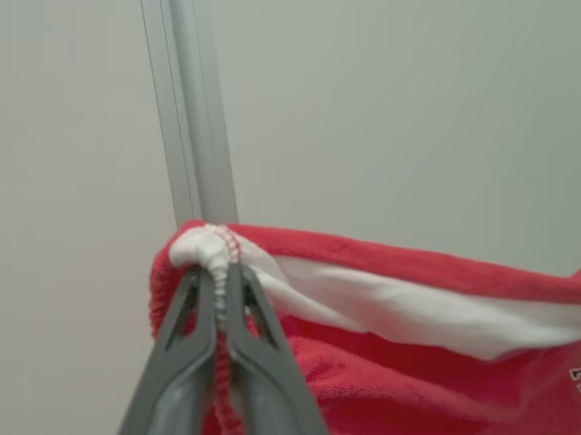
Measured from the camera, the grey post at x=181, y=70 is 40.6 cm away.
In the real scene, the spot at x=531, y=2 and the grey post at x=181, y=70 are separated by 63.3 cm, point to point.
From where the picture was taken, the spot at x=81, y=76 is about 34.1 cm away.
Comparing the spot at x=314, y=154 and the spot at x=543, y=226, the smaller distance from the camera belongs to the spot at x=314, y=154.
The distance from the camera to the spot at x=488, y=160 comes out to 71.2 cm.
Ranking the spot at x=531, y=2 and the spot at x=73, y=18 by depth, the farther comes out as the spot at x=531, y=2.
